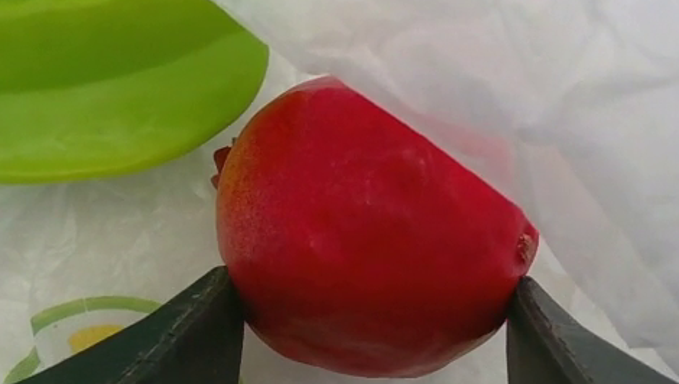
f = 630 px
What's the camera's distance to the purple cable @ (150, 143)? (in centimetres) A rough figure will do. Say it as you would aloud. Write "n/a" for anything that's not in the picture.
n/a
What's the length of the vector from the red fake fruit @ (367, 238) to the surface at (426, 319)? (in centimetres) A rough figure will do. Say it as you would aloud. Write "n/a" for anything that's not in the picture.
Two centimetres.
